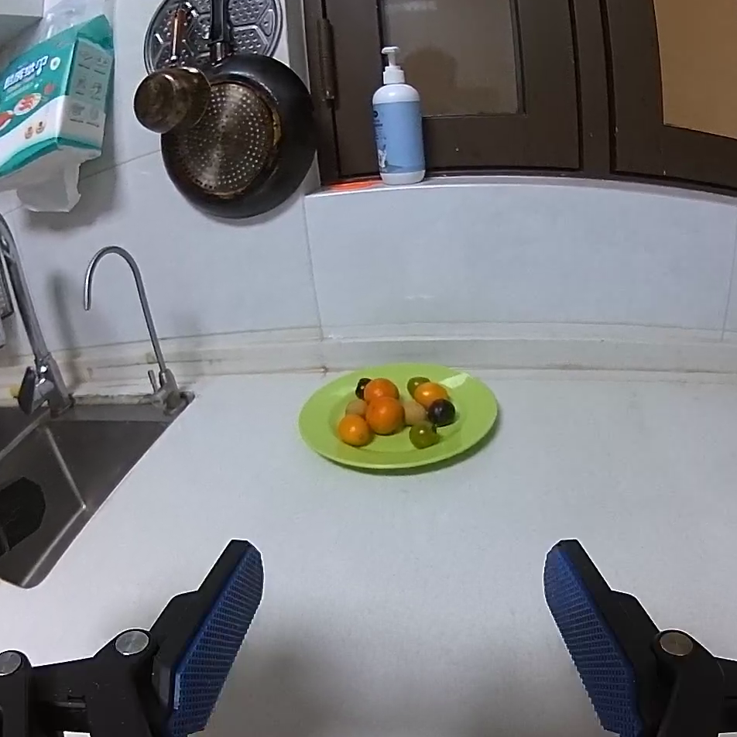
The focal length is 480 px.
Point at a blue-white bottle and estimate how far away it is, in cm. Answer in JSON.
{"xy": [398, 104], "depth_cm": 49.2}
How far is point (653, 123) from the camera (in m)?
0.50
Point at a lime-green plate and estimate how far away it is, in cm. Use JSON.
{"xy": [475, 405], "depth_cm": 53.0}
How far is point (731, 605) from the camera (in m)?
0.28
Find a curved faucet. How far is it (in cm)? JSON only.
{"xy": [166, 391], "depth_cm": 61.9}
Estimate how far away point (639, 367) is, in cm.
60.7
